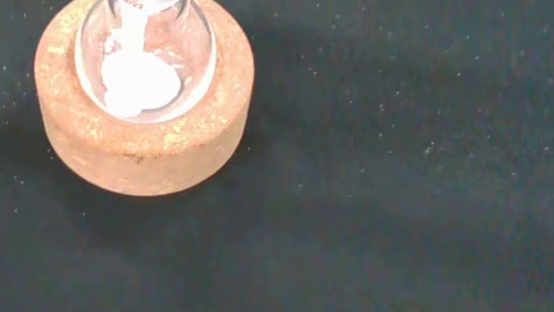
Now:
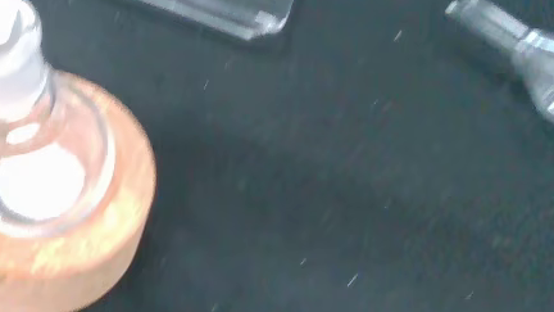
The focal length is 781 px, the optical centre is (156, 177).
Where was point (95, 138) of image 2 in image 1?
[197, 31]
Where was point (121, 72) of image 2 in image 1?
out of view
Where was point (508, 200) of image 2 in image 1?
out of view
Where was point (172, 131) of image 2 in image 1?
[267, 19]
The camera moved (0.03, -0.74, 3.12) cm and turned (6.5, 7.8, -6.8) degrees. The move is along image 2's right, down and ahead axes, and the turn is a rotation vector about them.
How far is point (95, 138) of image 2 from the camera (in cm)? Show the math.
Match in image 1: (197, 31)
Lens distortion: small
Corrected for the turn = (197, 31) rotated by (-6.5, -7.8, 6.8) degrees = (102, 121)
Shift in y = 121 - 138 = -17 px
Pixels from centre = 121 - 177 = -56 px
Depth = (focal length × move down - pixels from centre × move ahead) / shift = (781 × (-0.74) - (-56) × 3.12) / (-17) = (-577.94 - (-174.72)) / (-17) = -403.22 / (-17) = 23.7 cm
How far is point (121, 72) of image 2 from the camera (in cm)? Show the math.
Match in image 1: out of view, so can't triangulate
Depth ≈ 31.9 cm
